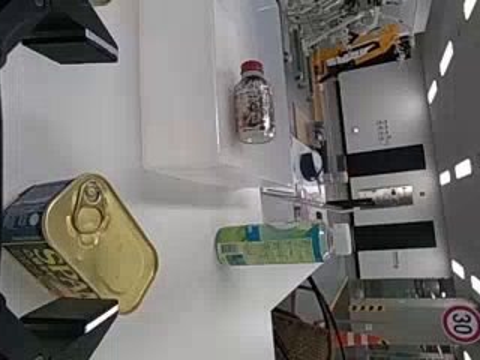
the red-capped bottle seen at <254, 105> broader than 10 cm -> No
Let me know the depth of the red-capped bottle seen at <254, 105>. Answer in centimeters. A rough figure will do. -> 51 cm
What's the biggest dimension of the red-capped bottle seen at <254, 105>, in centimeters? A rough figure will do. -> 14 cm
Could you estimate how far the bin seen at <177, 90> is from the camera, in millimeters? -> 333 mm
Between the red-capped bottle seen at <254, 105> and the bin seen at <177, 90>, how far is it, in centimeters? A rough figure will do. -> 19 cm
